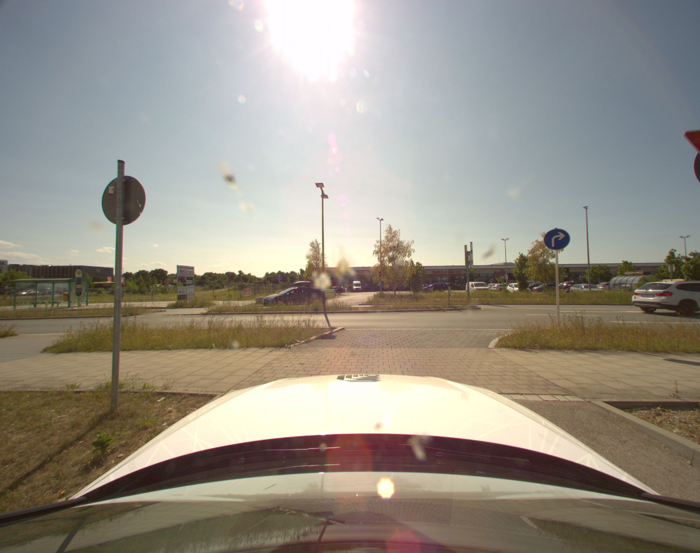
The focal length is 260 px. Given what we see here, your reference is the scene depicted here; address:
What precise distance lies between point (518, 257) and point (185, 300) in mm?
35909

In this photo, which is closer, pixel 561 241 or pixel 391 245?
pixel 561 241

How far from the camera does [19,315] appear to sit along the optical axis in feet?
49.0

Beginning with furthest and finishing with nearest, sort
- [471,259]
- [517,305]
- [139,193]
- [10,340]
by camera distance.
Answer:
1. [471,259]
2. [517,305]
3. [10,340]
4. [139,193]

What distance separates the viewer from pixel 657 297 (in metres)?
11.8

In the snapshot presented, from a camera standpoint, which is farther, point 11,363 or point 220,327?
point 220,327

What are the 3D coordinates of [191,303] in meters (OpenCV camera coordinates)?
(-13.42, 2.31, 21.52)

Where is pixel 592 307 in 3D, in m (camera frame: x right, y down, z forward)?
(14.36, 1.94, 15.83)

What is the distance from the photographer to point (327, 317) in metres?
12.1

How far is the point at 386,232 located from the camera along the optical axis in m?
29.6

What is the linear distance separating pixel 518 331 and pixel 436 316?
5.48 meters

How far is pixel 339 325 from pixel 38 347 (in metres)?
8.83

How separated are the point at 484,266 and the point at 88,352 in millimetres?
75459

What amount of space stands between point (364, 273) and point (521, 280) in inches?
1811

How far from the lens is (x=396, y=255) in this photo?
2776 centimetres

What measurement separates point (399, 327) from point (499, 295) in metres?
15.2

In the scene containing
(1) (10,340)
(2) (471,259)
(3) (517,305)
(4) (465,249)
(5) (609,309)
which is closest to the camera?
(1) (10,340)

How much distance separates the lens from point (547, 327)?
7.07 m

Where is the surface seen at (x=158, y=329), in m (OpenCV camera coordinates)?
(-6.09, 1.67, 8.10)

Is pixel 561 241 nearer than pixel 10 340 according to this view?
Yes

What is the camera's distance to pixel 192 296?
76.9ft

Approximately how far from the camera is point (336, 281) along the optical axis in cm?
7419

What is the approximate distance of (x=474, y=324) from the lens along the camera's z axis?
9.92 m
